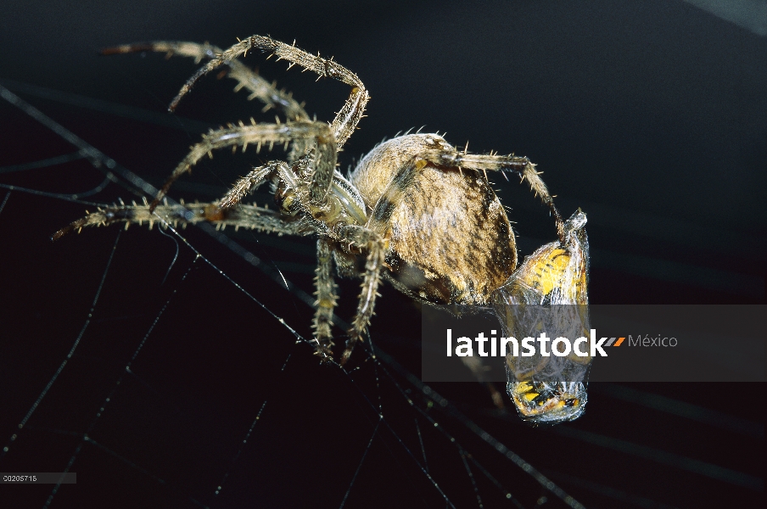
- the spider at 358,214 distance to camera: 0.035 meters
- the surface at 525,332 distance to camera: 0.030 meters
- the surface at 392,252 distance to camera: 0.033 meters
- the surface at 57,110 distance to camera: 0.045 meters
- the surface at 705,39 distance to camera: 0.043 meters
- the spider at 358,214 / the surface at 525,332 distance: 0.012 meters
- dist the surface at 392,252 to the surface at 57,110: 0.030 meters
